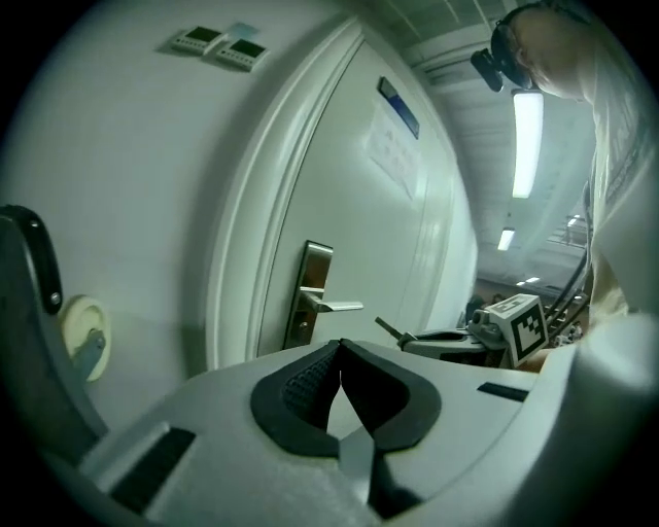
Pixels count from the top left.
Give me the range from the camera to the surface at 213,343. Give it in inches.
Close to 9 in.

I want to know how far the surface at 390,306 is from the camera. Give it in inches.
About 23 in from the camera.

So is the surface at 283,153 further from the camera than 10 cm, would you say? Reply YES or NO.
YES

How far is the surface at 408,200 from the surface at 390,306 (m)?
Straight line: 0.43 m.

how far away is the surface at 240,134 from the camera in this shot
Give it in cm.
20 cm.

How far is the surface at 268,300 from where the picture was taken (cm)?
Maybe 30 cm.

